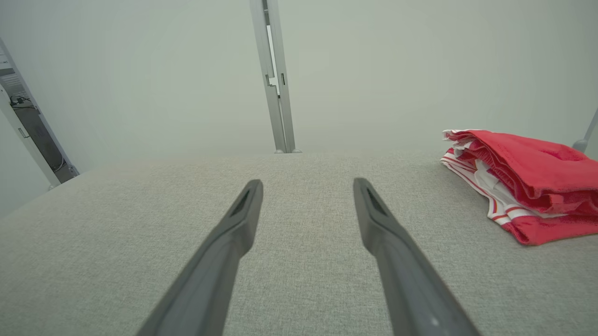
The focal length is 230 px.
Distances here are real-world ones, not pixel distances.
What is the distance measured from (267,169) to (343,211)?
18.5cm

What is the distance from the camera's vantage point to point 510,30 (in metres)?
0.584

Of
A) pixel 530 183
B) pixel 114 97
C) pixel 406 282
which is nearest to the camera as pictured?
pixel 406 282

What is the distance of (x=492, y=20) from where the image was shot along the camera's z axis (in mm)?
582

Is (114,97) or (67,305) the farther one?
(114,97)

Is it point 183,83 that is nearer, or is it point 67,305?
point 67,305

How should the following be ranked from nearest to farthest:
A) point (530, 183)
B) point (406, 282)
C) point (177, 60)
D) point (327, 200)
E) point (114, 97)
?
point (406, 282) < point (530, 183) < point (327, 200) < point (177, 60) < point (114, 97)

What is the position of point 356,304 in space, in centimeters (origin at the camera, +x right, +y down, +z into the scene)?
(5.1, 12.1, 20.1)

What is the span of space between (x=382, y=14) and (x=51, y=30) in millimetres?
1133

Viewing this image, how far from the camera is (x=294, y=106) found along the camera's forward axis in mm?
780

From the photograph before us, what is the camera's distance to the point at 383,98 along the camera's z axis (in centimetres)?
72.2

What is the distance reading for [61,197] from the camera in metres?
0.446

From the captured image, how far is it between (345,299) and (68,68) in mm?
1218

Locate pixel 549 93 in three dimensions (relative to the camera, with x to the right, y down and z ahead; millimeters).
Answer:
(737, -217, 638)

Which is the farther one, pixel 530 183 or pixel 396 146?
pixel 396 146

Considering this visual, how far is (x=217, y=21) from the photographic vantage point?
69.1 cm

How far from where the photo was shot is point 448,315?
0.169ft

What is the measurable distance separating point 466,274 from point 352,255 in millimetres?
106

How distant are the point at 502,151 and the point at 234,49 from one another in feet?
2.388

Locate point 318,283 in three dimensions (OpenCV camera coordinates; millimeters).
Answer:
(19, 112, 221)

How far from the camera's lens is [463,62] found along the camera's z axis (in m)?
0.641

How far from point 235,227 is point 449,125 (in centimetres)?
83.1

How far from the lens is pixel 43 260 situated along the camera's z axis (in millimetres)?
289
